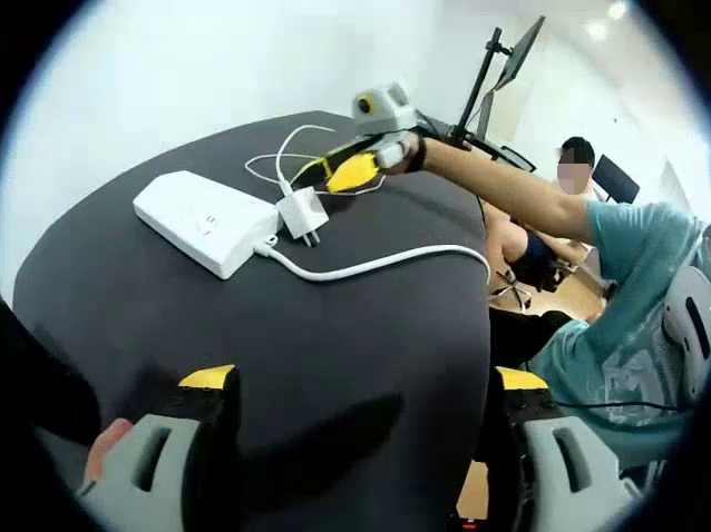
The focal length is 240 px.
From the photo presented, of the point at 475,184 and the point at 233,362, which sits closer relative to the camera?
the point at 233,362

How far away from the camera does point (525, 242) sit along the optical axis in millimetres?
960

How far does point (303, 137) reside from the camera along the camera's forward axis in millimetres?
527

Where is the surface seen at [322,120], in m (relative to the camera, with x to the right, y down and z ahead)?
(-0.117, -0.509, 0.712)

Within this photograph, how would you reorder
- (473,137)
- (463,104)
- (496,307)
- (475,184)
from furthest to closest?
(463,104) > (496,307) > (473,137) > (475,184)

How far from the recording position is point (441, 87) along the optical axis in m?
1.79

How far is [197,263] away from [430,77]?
264.2 centimetres

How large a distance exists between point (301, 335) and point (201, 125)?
1.934 ft

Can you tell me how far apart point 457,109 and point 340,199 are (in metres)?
2.44

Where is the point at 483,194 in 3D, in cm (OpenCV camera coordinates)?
(19.7, -11.2, 31.7)

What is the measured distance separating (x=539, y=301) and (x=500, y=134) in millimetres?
1685

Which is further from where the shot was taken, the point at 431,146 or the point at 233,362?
the point at 431,146

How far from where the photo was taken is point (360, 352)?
0.589 ft

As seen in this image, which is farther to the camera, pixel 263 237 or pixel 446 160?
pixel 446 160

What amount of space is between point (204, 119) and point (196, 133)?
0.04 meters

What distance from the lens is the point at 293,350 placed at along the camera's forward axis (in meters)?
0.17

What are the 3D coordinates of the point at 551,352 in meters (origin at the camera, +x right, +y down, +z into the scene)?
(0.364, 0.161, 0.306)

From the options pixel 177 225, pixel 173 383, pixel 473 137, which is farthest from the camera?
pixel 473 137

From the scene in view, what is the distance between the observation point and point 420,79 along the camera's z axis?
1.80m

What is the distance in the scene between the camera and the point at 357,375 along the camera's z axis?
16.5cm

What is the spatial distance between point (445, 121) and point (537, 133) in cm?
103.9

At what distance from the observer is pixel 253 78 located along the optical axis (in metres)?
0.47

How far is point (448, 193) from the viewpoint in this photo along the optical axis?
18.48 inches
